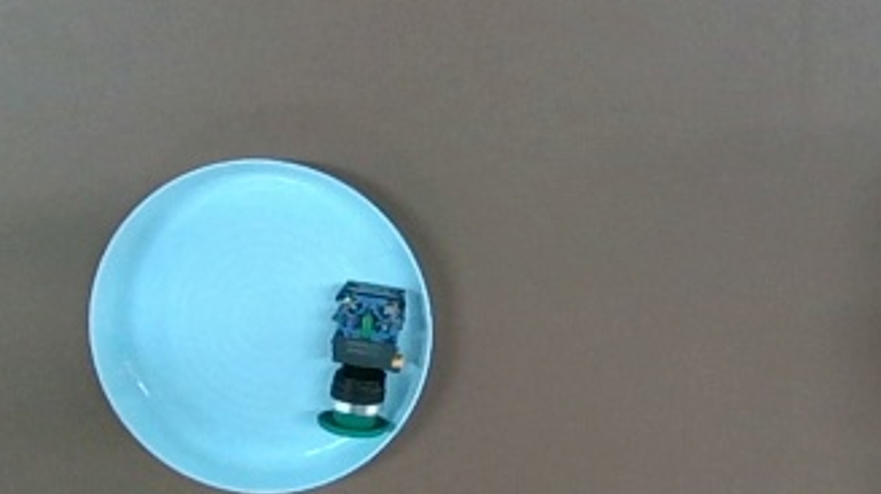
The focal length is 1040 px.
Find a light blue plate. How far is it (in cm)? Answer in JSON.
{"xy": [224, 272], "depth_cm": 57.2}
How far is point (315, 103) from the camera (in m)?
0.563
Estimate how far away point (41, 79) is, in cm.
56.3
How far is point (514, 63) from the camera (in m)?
0.560
